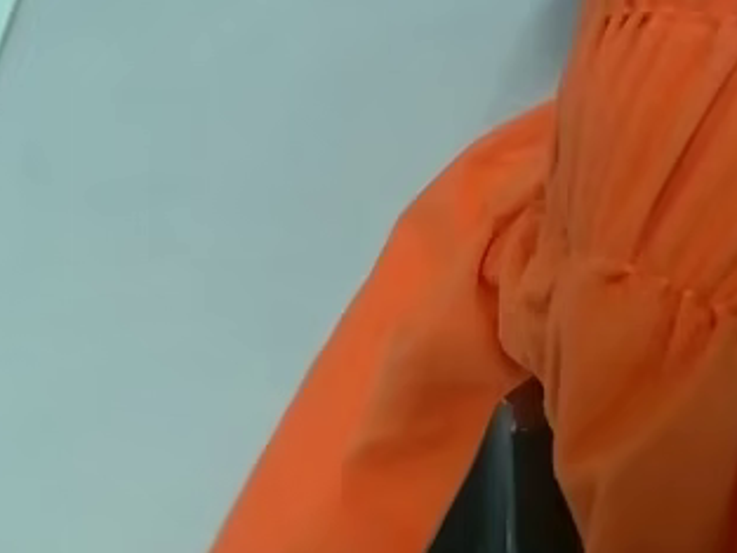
From this vantage point, how far off is the spot at (76, 231) (millimeters)? Leave out the unit.
321
From where the camera sits, does the spot at (721, 285) lie nearer than the spot at (201, 85)? (yes/no)
yes
Determine whether the spot at (646, 227) or the spot at (52, 184) is closer to the camera.
spot at (646, 227)
